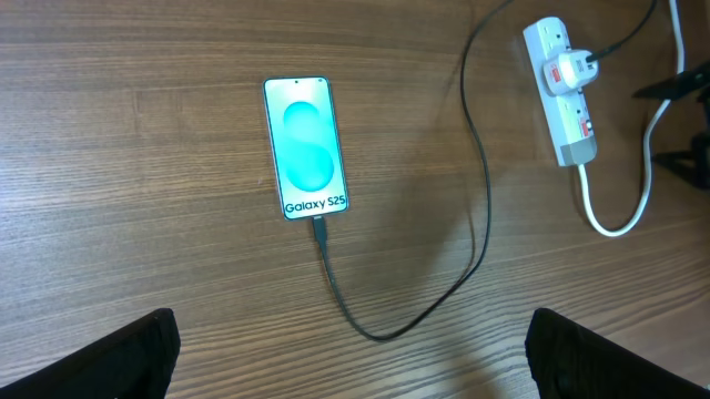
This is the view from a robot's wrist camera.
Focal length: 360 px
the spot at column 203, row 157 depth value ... 13.6 in
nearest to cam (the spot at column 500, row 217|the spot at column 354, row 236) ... the spot at column 354, row 236
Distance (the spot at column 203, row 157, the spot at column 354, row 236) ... 6.8 in
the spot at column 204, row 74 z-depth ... 13.8 in
